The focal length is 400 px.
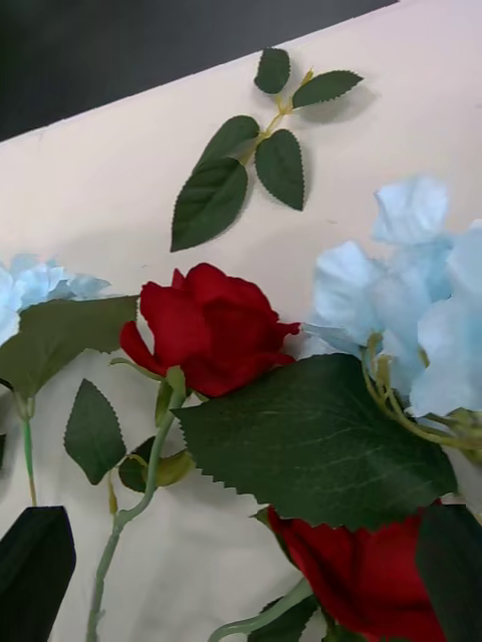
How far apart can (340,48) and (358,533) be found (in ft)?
0.928

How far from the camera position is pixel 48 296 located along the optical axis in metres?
0.224

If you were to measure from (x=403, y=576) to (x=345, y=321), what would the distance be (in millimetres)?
91

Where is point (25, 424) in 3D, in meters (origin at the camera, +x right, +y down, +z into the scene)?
(-0.148, 0.072, 0.276)

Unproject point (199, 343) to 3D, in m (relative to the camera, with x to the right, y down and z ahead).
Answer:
(-0.017, 0.010, 0.181)

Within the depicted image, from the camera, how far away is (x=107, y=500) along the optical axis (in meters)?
0.267

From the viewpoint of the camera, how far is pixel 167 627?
0.755ft

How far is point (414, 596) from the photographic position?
0.439 ft

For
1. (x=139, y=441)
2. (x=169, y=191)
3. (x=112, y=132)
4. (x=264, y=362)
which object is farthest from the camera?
(x=112, y=132)

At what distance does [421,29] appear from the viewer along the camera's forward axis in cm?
23.6

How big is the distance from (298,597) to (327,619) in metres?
0.023

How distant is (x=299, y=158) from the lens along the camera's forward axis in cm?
24.6

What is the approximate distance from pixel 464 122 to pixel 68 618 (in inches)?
15.44

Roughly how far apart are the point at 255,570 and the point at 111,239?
253 mm

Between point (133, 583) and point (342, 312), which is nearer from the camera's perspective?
point (342, 312)

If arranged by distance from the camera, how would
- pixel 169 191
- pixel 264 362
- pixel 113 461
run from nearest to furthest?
pixel 264 362
pixel 113 461
pixel 169 191

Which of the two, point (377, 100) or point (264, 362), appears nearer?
point (264, 362)

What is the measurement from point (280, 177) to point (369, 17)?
12.0cm

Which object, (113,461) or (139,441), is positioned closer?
(113,461)

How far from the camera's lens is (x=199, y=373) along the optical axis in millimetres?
184

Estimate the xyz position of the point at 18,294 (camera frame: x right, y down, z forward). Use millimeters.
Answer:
(-126, -16, 227)

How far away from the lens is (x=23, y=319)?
220 millimetres

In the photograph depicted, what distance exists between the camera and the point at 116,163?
33.4cm
